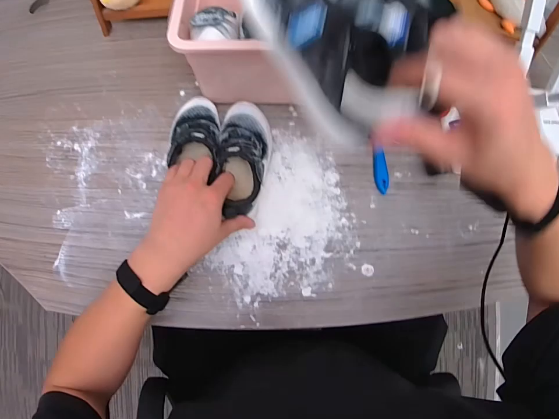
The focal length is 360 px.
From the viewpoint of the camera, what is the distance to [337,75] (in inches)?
7.74

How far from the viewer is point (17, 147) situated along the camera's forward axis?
1.743 feet

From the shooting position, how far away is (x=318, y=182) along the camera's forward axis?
0.56 m

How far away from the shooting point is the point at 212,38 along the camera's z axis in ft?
1.34

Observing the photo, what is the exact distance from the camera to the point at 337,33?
0.637ft

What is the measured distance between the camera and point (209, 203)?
0.42 meters

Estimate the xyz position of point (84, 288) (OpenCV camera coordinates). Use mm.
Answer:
(-297, 132, 487)

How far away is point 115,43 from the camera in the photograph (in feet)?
1.91

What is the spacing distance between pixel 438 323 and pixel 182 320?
481 millimetres

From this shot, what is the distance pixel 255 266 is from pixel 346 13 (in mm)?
391

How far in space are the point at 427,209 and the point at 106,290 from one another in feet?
1.61

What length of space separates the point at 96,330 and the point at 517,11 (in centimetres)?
97.2

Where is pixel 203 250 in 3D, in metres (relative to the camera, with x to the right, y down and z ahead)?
(-0.091, 0.050, 0.422)

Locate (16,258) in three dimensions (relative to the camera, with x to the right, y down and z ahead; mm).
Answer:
(-439, 99, 480)

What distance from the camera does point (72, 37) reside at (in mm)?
580

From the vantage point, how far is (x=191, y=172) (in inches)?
17.60
